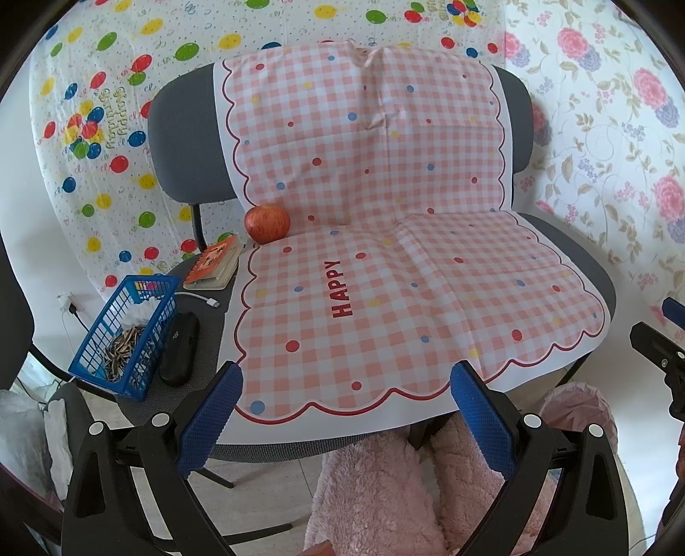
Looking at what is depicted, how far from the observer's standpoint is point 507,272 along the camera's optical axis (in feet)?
1.14

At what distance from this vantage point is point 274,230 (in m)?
0.43

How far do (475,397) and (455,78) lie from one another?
22.32 inches

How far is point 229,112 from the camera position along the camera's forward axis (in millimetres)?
340

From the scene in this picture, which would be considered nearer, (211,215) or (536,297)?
(536,297)

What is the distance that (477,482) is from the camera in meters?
0.25

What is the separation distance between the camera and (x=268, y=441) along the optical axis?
21.0 cm

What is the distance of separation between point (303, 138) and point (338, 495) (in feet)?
1.72

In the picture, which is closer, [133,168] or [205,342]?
[205,342]

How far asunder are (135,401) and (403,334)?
323mm

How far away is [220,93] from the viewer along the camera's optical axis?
0.32 meters

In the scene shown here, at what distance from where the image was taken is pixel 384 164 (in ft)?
1.45

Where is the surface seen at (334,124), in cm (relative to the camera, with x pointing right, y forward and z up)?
(-1.7, 37.0, 27.3)

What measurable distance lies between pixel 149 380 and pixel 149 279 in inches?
5.49

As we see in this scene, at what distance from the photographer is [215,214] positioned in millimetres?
579

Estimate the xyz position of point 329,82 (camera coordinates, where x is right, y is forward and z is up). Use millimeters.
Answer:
(-24, 333, 342)

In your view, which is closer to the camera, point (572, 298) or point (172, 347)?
point (172, 347)

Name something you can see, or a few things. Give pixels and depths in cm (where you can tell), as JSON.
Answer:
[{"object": "blue basket", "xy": [129, 329], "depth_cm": 25.7}, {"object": "white cable", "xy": [209, 301]}, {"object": "black case", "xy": [179, 349], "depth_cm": 25.3}, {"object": "red apple", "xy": [267, 223], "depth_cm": 42.3}, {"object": "small book", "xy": [214, 261], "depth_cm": 37.3}]
